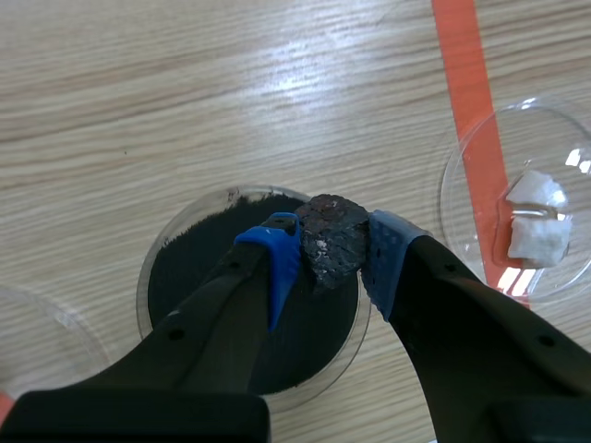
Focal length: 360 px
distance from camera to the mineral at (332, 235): 13.3 centimetres.
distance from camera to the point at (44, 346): 14.2 centimetres.
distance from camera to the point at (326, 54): 15.6 centimetres.
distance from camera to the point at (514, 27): 16.9 centimetres.
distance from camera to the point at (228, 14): 14.9 centimetres.
